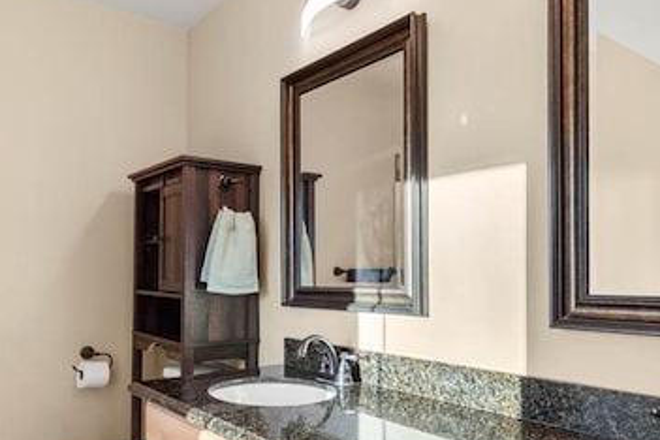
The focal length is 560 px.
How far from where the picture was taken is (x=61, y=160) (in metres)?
2.62

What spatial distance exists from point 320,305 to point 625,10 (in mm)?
1237

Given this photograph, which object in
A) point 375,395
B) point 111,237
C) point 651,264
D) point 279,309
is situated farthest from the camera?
point 111,237

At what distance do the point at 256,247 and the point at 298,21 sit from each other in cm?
88

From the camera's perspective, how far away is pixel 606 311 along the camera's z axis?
3.88 ft

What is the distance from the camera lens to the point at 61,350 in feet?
8.39

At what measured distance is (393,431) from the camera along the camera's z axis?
4.09 feet

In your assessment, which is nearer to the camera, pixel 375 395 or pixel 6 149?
pixel 375 395

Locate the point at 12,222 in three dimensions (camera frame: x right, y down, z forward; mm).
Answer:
(-1375, 20, 2490)

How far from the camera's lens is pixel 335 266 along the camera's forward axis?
76.1 inches

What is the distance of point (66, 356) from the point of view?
257 cm

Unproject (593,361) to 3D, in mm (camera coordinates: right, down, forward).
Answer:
(578, 313, 1203)

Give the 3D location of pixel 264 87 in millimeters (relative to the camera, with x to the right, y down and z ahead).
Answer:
(-267, -535, 2369)

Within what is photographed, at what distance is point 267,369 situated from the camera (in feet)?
6.86

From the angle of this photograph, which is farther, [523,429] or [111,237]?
[111,237]

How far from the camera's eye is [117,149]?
278 cm

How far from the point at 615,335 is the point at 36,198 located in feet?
7.81

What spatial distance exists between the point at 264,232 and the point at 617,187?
55.3 inches

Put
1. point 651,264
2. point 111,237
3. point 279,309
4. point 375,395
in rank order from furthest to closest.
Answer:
point 111,237 → point 279,309 → point 375,395 → point 651,264

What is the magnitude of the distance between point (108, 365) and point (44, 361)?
0.89 ft

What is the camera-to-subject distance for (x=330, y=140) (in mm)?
2013

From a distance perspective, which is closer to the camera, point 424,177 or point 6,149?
point 424,177

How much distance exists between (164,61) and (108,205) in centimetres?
80
